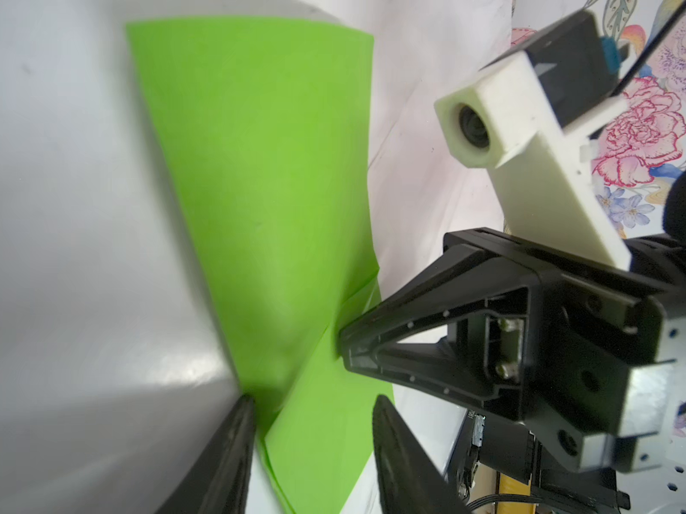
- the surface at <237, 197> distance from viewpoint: 0.077m
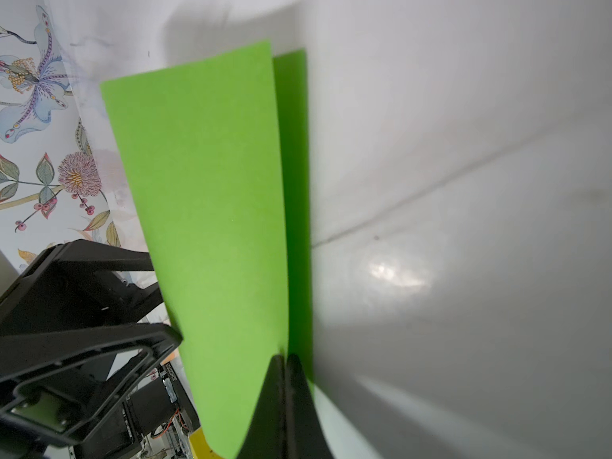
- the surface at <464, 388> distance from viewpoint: 0.056m
